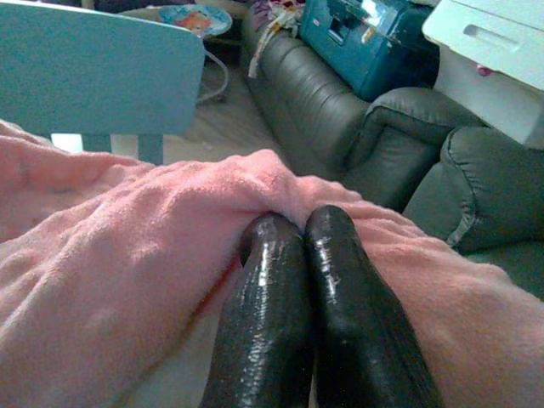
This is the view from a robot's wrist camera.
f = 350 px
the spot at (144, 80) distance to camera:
0.59 meters
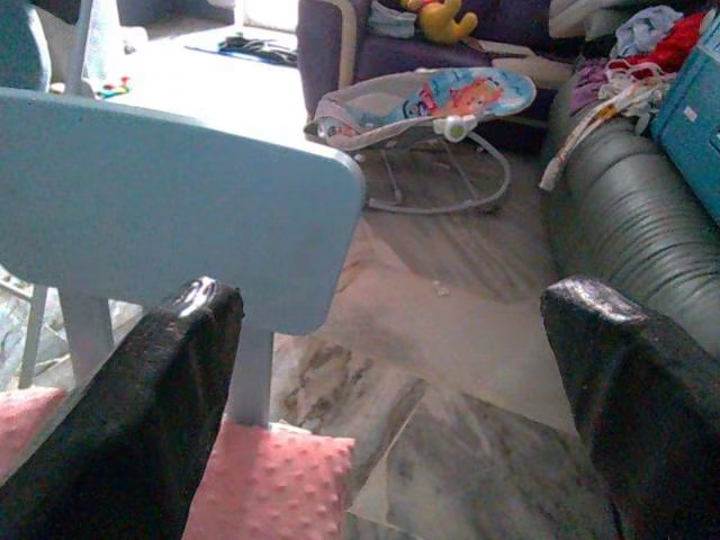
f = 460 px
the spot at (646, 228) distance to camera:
0.78 meters
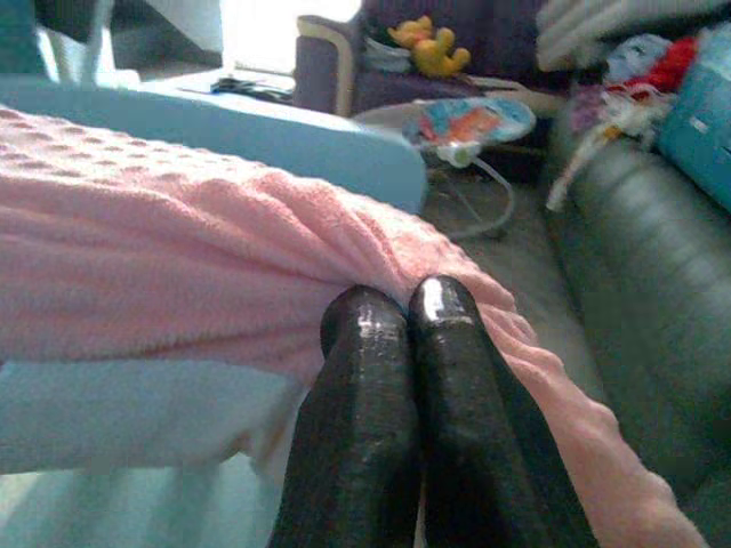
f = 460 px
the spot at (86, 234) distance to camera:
0.10 meters
